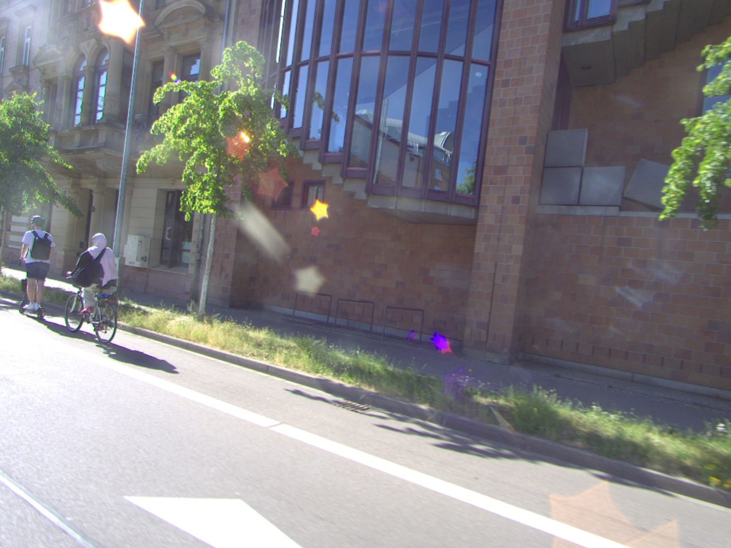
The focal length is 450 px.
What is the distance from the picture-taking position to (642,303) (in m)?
9.00

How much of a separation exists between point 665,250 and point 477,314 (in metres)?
3.76

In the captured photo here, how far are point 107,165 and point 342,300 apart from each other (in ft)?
31.4

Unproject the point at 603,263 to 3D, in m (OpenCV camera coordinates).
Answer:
(4.93, -0.21, 9.41)

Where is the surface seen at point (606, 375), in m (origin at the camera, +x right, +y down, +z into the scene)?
(4.94, 2.00, 9.22)

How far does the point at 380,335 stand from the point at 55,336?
688cm

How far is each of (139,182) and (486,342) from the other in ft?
43.4

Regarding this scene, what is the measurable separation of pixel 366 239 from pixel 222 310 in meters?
4.78

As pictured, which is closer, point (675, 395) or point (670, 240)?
point (675, 395)

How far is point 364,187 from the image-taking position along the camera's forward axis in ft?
33.0

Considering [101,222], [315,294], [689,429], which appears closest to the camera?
[689,429]

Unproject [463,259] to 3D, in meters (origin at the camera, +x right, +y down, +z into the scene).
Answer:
(2.39, -0.35, 10.97)

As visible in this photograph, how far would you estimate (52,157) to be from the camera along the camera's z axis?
584 inches

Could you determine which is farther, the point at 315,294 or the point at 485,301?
the point at 315,294

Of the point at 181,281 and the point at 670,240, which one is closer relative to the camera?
the point at 670,240

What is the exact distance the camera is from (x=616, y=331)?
9.22 meters

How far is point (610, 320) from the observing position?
927cm

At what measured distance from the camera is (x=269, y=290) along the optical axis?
14.2m

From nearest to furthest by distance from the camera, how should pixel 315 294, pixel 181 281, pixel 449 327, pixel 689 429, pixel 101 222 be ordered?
1. pixel 689 429
2. pixel 449 327
3. pixel 315 294
4. pixel 181 281
5. pixel 101 222

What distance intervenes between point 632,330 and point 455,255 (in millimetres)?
4031

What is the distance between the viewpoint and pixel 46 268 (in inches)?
360

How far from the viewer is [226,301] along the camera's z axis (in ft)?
45.0

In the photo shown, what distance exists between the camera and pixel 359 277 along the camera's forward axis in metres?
12.5
